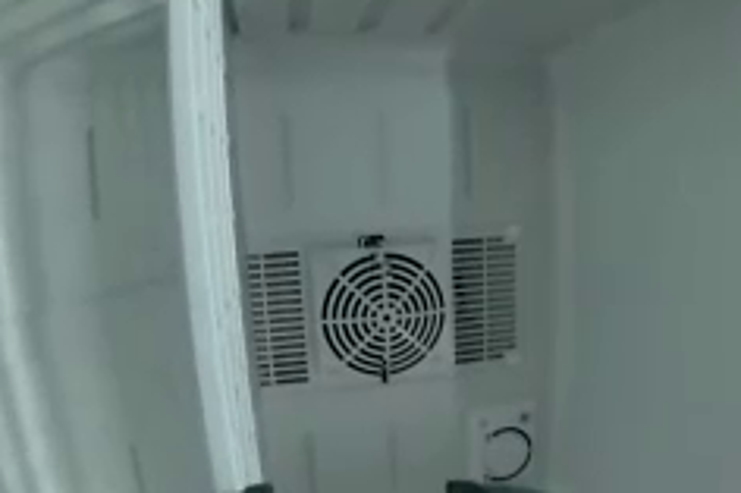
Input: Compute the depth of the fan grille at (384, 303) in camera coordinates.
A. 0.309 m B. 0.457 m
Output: A
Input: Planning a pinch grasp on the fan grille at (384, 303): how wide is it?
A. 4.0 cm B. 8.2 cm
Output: B
